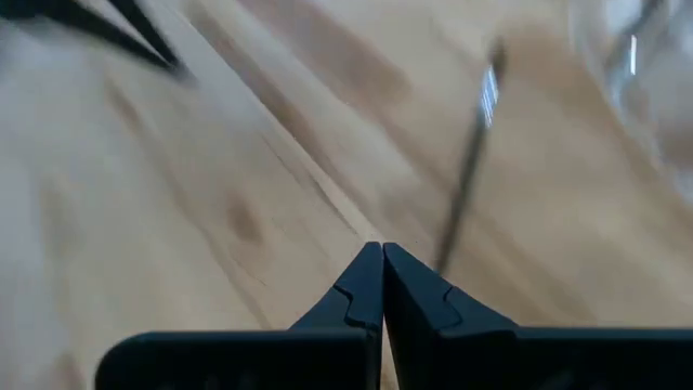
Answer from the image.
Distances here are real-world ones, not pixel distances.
How far are the spot at x=12, y=291 and the spot at x=391, y=124 from each other? A rough figure will do. approx 34 cm
Tell me if the spot at x=632, y=156 is nearer to the camera than 9 cm. no
How far is the spot at x=391, y=124 from me, looking through this camera? A rough figure will do. 25 cm, roughly.
The spot at x=195, y=233 vs the spot at x=626, y=213: is the first one nearer the camera? no
depth check: the spot at x=512, y=148 beyond the spot at x=12, y=291? no
How far do you reckon the spot at x=583, y=30 is from the spot at x=632, y=156? A rough figure will do. I get 9 cm.
How far is the spot at x=195, y=233 located from the spot at x=626, y=213? A rough figure will do. Close to 27 cm.
